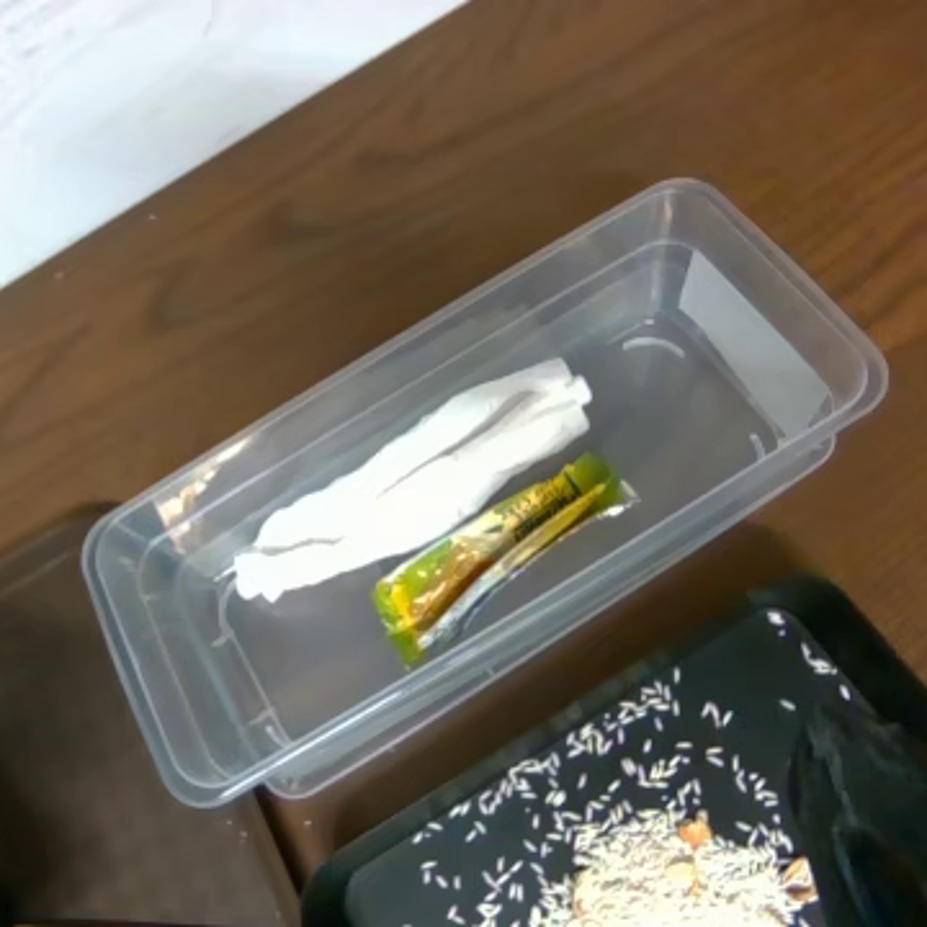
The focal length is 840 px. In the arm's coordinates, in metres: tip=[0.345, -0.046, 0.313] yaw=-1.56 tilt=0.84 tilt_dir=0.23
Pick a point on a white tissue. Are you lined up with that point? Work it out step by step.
White tissue: pixel (505, 423)
Spot straight below the gripper: (535, 794)
Gap right in the picture ≈ 0.000 m
Gap up in the picture ≈ 0.171 m
Picture right, in the arm's axes = (cos(yaw), sin(yaw)) = (cos(-1.56), sin(-1.56)) = (0.011, -1.000)
Picture up, in the arm's axes = (-sin(yaw), cos(yaw)) = (1.000, 0.011)
Move = gap right × picture right + gap up × picture up = 0.000 × (0.011, -1.000) + 0.171 × (1.000, 0.011) = (0.171, 0.002) m
Goal = tip + move = (0.345, -0.046) + (0.171, 0.002) = (0.516, -0.044) m
Distance to move = √(0.171² + 0.002²) = 0.171 m
Lined up (within 0.02 m)? 0.171 ≥ 0.02, so no
